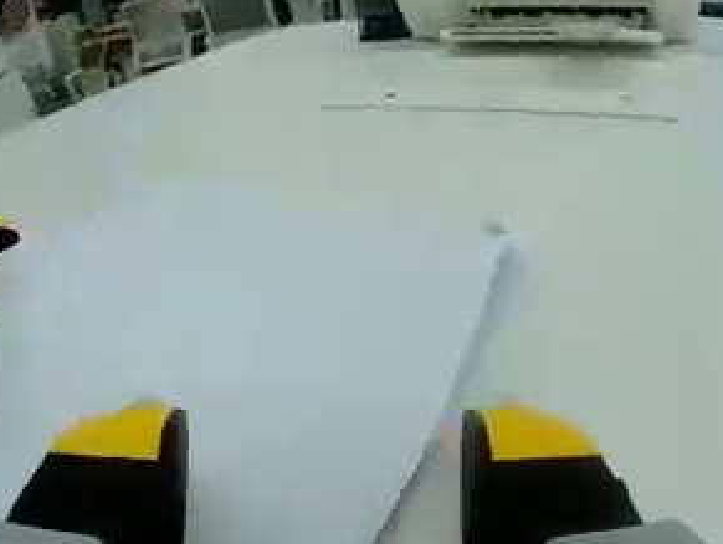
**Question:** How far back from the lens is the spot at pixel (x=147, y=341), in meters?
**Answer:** 0.184

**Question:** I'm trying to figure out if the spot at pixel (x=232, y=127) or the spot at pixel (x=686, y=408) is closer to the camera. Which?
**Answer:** spot at pixel (x=686, y=408)

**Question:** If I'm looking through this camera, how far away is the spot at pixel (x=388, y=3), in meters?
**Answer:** 0.664

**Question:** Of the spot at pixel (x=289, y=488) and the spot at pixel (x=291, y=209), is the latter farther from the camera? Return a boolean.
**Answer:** True

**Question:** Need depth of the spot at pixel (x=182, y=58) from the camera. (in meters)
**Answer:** 3.210

